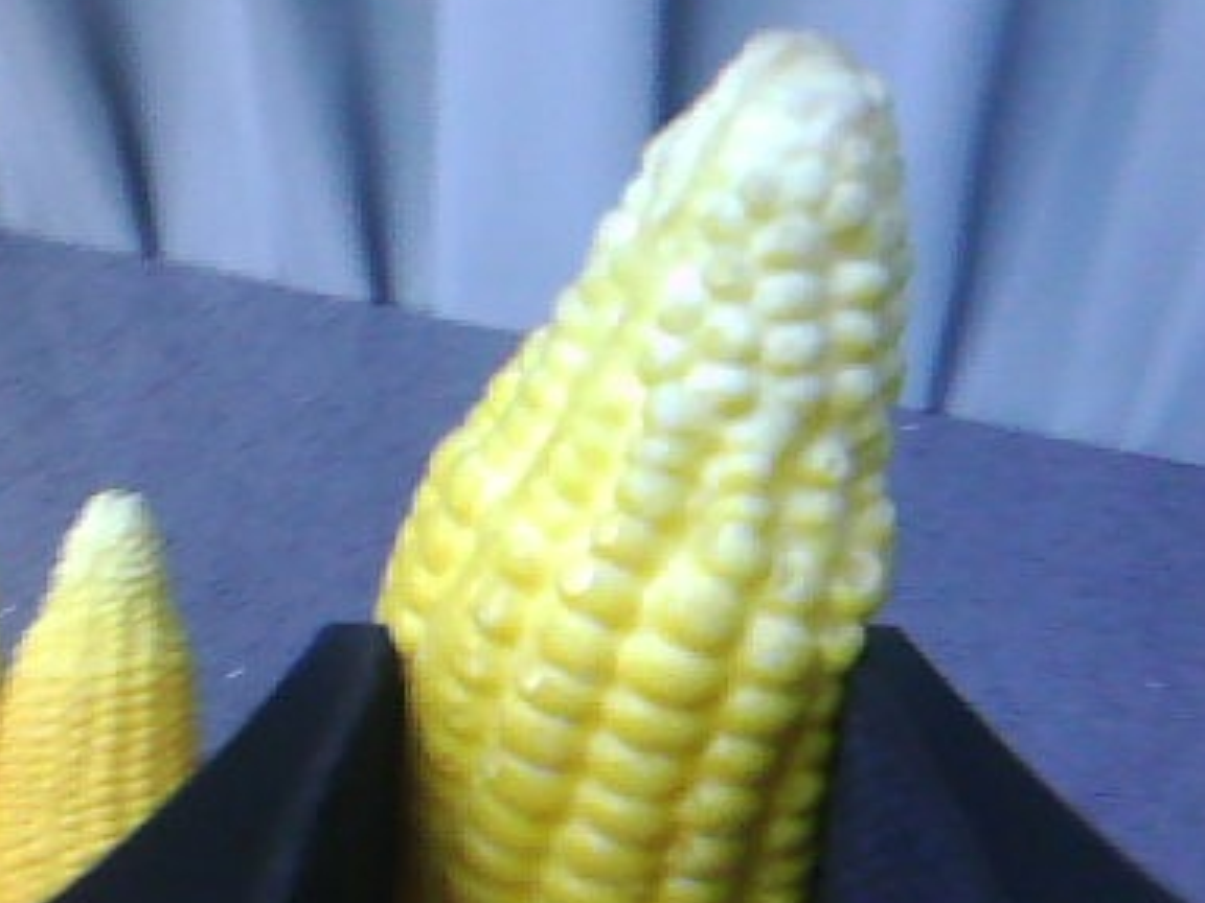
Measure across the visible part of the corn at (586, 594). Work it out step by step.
Real size ≈ 3.5 cm
Opposite edges: (388, 580), (867, 616)
Apparent size = √((867 - 388)² + (616 - 580)²) = 480 px
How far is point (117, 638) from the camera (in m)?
0.347
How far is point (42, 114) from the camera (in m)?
0.694
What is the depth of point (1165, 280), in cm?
59.6
